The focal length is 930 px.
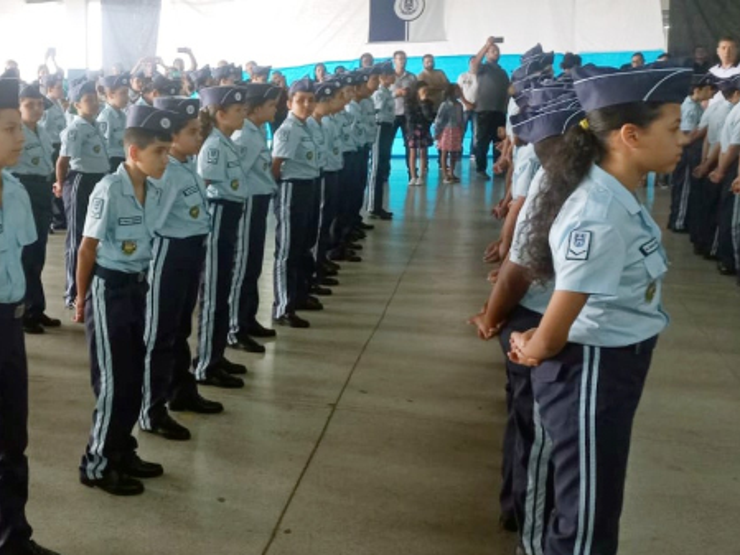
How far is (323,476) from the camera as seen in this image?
3738 millimetres

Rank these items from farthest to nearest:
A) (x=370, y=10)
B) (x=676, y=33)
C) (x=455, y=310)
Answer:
(x=370, y=10) > (x=676, y=33) > (x=455, y=310)

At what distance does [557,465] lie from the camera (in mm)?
2306

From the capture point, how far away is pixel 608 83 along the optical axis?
219cm

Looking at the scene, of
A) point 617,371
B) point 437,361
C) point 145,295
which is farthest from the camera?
point 437,361

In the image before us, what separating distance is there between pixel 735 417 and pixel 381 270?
3795 millimetres

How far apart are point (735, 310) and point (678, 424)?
2.59 meters

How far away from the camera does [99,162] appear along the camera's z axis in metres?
6.41

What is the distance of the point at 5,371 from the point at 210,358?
2.11 m

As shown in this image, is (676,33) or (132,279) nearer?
(132,279)

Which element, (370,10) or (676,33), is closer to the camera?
(676,33)

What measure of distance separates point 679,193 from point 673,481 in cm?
641

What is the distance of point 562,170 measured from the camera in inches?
87.6

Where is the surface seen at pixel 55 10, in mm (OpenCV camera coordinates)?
(-6229, -5285, 18144)

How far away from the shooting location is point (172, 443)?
4026 mm

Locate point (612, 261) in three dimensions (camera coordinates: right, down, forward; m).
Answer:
(0.54, -0.04, 2.11)

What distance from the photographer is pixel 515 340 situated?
92.6 inches

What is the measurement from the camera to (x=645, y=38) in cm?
1511

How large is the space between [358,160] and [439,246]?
1.14 metres

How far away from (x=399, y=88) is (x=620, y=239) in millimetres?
10984

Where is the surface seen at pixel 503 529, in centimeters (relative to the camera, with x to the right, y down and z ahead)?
(48, 90, 334)

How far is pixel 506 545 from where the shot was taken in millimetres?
3236
